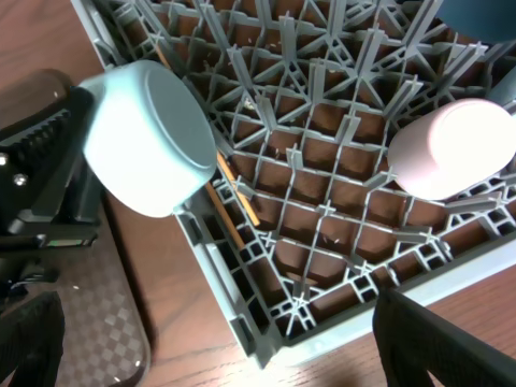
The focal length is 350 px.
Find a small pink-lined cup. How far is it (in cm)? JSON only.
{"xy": [450, 145], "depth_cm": 24.4}
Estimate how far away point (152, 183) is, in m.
0.234
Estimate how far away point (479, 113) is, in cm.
23.9
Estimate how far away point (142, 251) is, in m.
0.405
